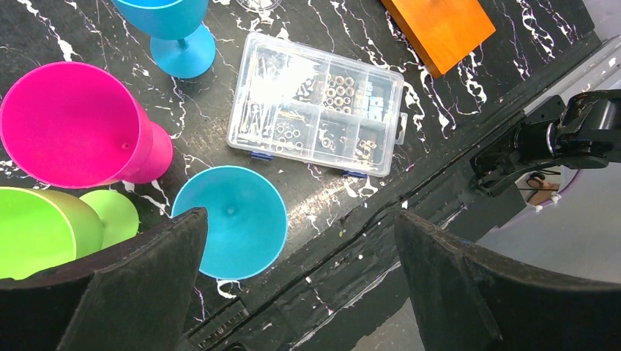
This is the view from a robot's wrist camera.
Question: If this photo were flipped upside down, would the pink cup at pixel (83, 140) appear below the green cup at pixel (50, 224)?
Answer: yes

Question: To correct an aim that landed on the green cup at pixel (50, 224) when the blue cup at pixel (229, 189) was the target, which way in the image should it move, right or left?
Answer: right

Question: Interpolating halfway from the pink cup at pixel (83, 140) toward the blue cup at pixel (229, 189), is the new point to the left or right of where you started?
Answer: right

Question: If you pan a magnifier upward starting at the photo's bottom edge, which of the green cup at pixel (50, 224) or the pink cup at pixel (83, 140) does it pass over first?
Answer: the green cup

